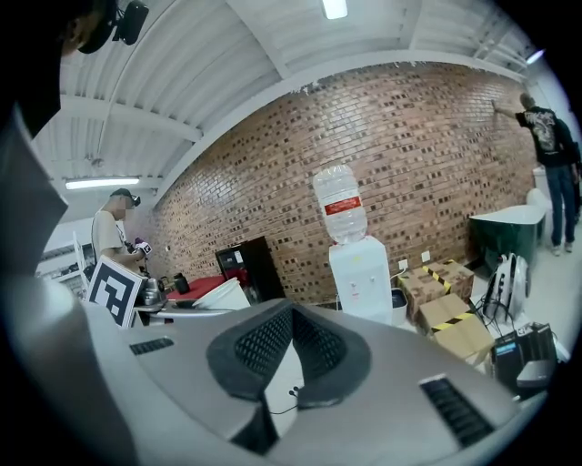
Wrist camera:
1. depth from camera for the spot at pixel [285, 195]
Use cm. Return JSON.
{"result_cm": 131.2}
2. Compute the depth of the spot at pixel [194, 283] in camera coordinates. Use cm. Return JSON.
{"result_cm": 141.2}
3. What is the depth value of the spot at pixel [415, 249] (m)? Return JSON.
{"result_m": 1.009}
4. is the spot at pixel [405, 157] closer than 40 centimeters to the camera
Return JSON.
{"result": false}
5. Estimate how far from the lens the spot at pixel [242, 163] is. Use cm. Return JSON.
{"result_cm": 140.2}
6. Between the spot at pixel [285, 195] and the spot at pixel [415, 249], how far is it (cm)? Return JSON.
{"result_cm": 134.9}
